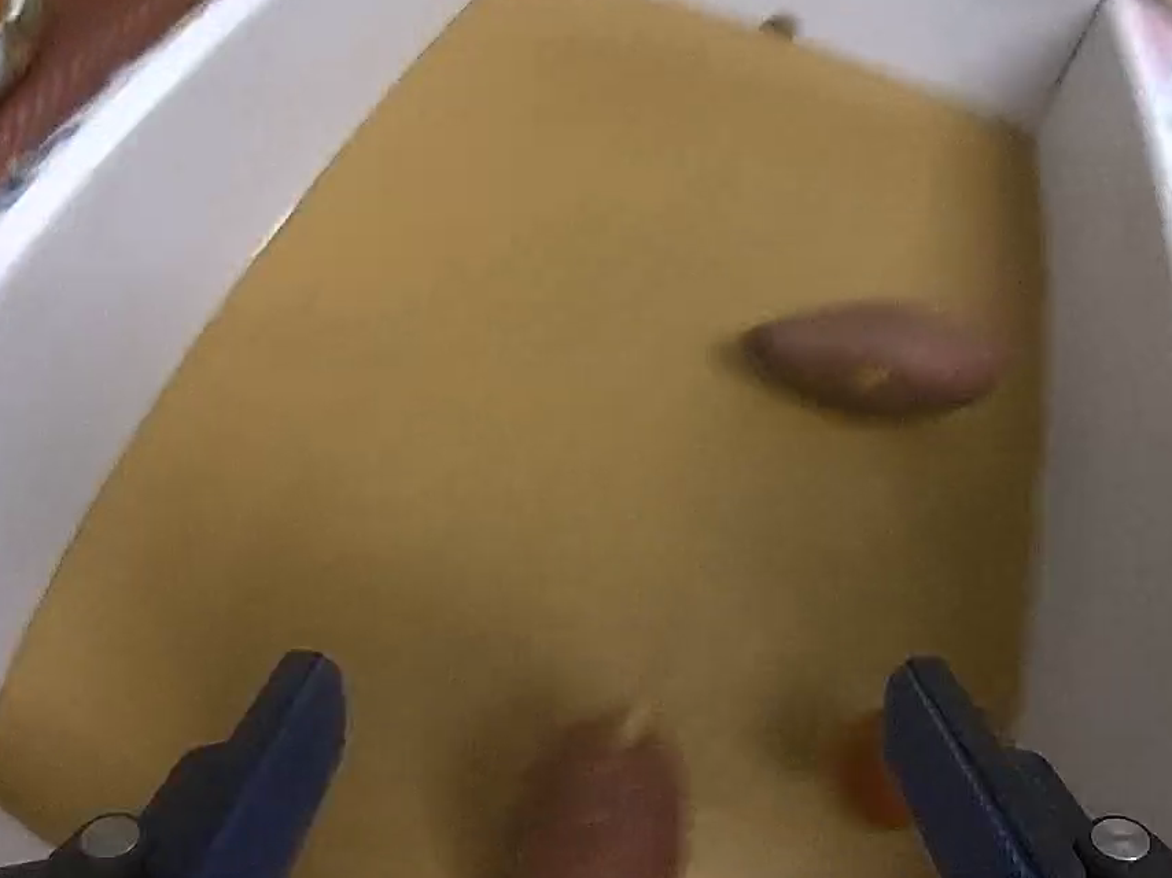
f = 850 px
Operator: In the real world, how wide is the dark brown fruit seen at (876, 358)? [inches]
Robot: 1.5
Operator: The dark brown fruit seen at (876, 358) is how far from the camera? [inches]
Robot: 10.2
